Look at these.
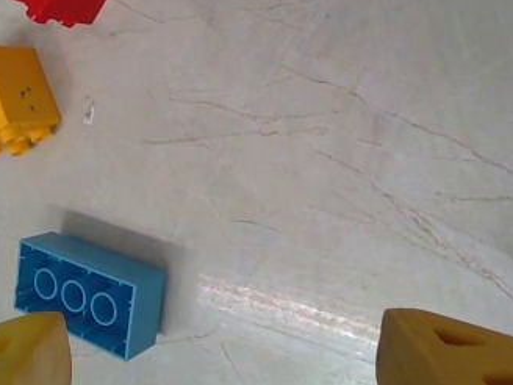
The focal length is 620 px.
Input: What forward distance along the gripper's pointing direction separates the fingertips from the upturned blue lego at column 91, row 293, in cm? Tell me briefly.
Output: 12.3 cm forward.
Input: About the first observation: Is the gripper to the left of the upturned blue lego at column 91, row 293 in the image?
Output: No
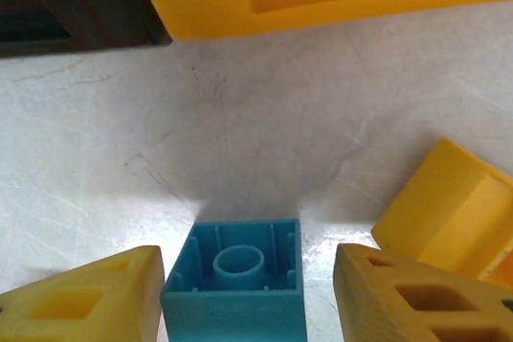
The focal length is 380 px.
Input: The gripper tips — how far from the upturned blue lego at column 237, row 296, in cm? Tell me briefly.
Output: 1.4 cm from the fingertips.
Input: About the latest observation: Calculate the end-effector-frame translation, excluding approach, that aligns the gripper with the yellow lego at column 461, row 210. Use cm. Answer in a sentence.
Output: Correction is 4.7 cm to the right and 1.9 cm up.
